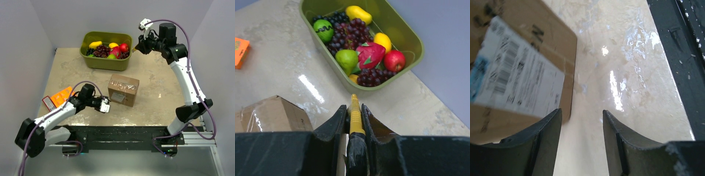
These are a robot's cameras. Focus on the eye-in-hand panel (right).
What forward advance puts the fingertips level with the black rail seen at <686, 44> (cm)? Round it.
10 cm
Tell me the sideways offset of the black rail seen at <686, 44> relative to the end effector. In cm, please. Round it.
right: 15 cm
